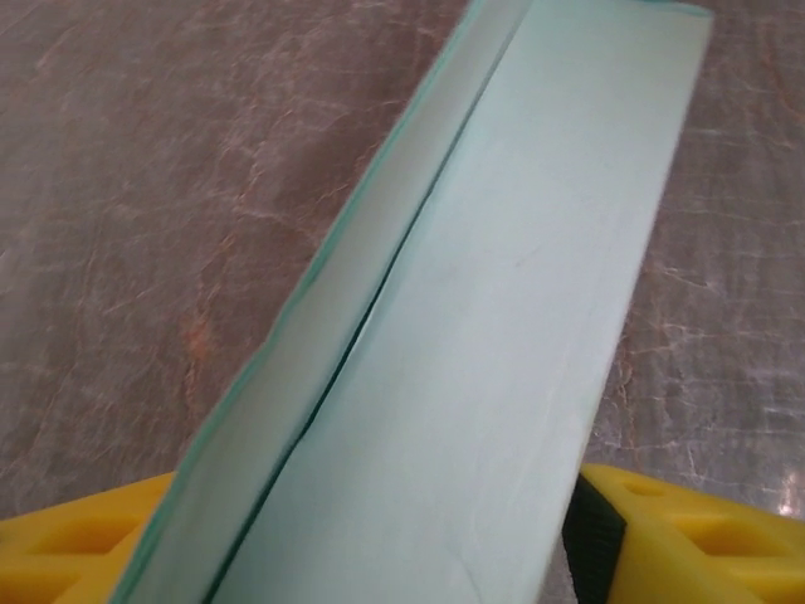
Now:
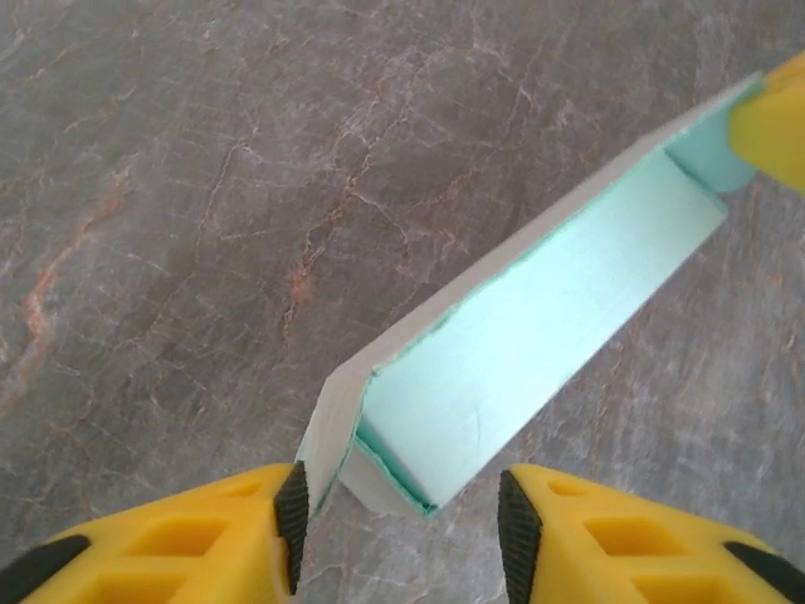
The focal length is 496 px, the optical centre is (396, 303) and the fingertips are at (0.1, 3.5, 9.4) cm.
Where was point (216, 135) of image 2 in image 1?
[86, 204]
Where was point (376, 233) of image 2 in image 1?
[278, 247]
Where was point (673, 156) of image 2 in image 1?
out of view
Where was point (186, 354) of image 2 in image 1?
[78, 460]
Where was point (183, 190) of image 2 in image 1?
[56, 275]
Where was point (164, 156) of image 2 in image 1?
[32, 246]
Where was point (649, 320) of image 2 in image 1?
[661, 234]
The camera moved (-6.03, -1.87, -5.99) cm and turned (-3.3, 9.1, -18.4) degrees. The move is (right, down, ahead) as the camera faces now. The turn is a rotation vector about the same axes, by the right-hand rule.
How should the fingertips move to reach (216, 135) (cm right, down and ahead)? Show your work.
In image 1: (86, 204)
Lens distortion: small
Without the rotation = (86, 204) rotated by (3.3, -9.1, 18.4) degrees = (18, 40)
Disparity in x = 18 - 216 = -198 px
Pixels from centre = 18 - 396 = -378 px
Depth = (focal length * move right - pixels from centre * move ahead) / disparity = (496 * (-6.03) - (-378) * (-5.99)) / (-198) = (-2990.88 - 2264.22) / (-198) = -5255.1 / (-198) = 26.5 cm
Right of the camera = (x - centre x) * depth / focal length = (216 - 396) * 26.5 / 496 = -9.6 cm
Down from the camera = (y - centre y) * depth / focal length = (135 - 303) * 26.5 / 496 = -9.0 cm
From the fingertips = (right, down, depth) - fingertips = (-9.6, -9.0, 26.5) - (0.1, 3.5, 9.4) = (-9.7, -12.5, 17.1) cm
Is that point where the fingertips would close? no
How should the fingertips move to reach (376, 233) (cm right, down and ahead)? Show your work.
In image 1: (278, 247)
Lens distortion: small
Without the rotation = (278, 247) rotated by (3.3, -9.1, 18.4) degrees = (221, 165)
Disparity in x = 221 - 376 = -155 px
Pixels from centre = 221 - 396 = -175 px
Depth = (focal length * move right - pixels from centre * move ahead) / disparity = (496 * (-6.03) - (-175) * (-5.99)) / (-155) = (-2990.88 - 1048.25) / (-155) = -4039.13 / (-155) = 26.1 cm
Right of the camera = (x - centre x) * depth / focal length = (376 - 396) * 26.1 / 496 = -1.1 cm
Down from the camera = (y - centre y) * depth / focal length = (233 - 303) * 26.1 / 496 = -3.7 cm
From the fingertips = (right, down, depth) - fingertips = (-1.1, -3.7, 26.1) - (0.1, 3.5, 9.4) = (-1.2, -7.2, 16.7) cm
Is that point where the fingertips would close? no
